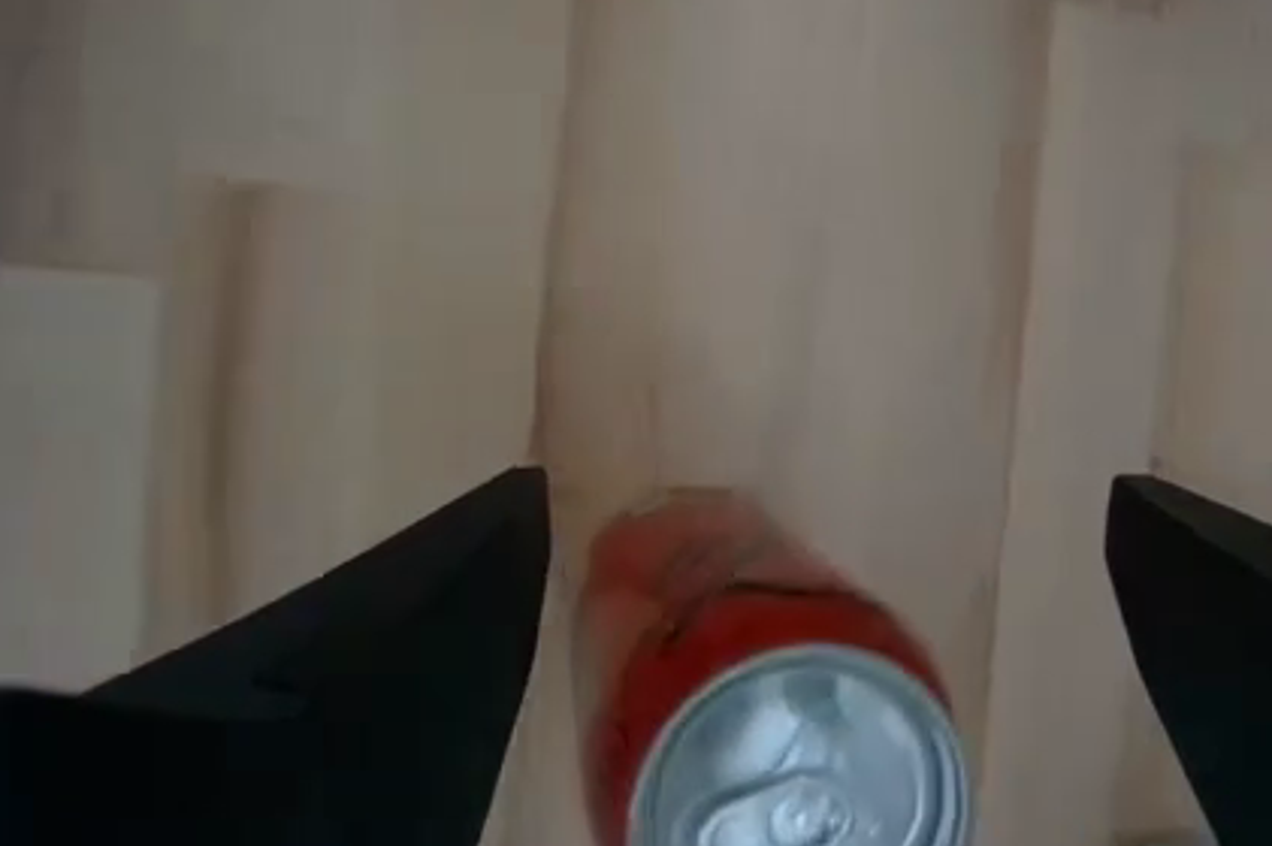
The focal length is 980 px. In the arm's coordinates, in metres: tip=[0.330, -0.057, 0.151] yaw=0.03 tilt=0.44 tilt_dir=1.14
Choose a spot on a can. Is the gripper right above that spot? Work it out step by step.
Can: at (774, 765)
Where the gripper would land: (684, 452)
Offset right in the image ≈ 0.000 m
Offset up in the image ≈ -0.041 m
Image right, in the arm's axes = (cos(yaw), sin(yaw)) = (cos(0.03), sin(0.03)) = (1.000, 0.030)
Image up, in the arm's axes = (-sin(yaw), cos(yaw)) = (-0.030, 1.000)
Move = offset right · image right + offset up · image up = 0.000 · (1.000, 0.030) + (-0.041) · (-0.030, 1.000) = (0.001, -0.041) m
Goal = tip + move = (0.330, -0.057) + (0.001, -0.041) = (0.331, -0.098) m
Distance to move = √(0.001² + (-0.041)²) = 0.041 m
Lined up (within 0.02 m)? 0.041 ≥ 0.02, so no
